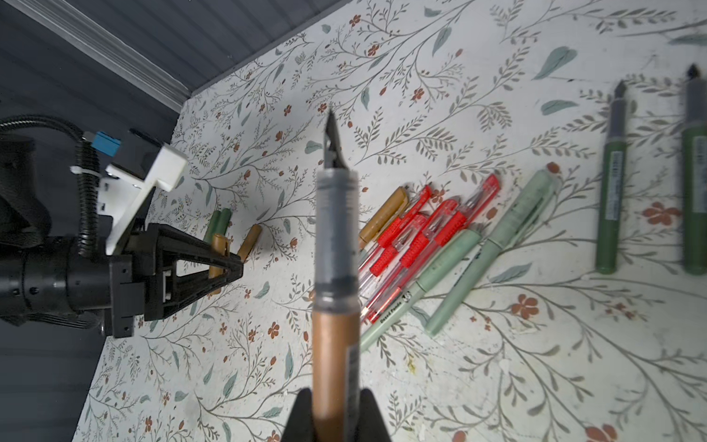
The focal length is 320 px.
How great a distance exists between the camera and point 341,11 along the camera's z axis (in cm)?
46.4

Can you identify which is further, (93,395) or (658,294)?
(93,395)

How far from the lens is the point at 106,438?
46.1 cm

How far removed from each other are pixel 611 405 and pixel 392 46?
363 mm

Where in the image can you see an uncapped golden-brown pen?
[335, 331]

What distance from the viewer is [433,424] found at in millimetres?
226

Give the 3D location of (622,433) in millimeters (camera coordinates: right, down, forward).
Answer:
(144, 107, 174)

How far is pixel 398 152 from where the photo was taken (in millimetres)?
323

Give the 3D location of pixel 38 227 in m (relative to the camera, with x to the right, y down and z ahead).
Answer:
(-0.229, 0.005, 0.219)

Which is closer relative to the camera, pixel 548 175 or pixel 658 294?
pixel 658 294

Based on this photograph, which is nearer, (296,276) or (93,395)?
(296,276)

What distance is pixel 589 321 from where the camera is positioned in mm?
197

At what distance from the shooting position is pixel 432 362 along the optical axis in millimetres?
240

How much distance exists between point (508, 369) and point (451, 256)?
0.261ft

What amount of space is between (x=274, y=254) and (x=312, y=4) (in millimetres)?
396

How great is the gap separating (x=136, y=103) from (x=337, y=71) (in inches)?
21.41

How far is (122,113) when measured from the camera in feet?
2.200

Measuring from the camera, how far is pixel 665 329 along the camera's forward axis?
17.9 cm
